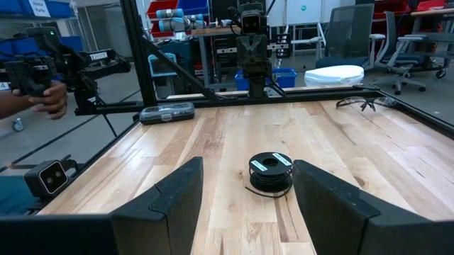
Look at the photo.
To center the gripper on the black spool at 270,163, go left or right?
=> right
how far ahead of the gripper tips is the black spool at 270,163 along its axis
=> 22.8 cm
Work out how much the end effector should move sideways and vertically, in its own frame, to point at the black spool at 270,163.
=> right by 5.7 cm, then down by 12.6 cm
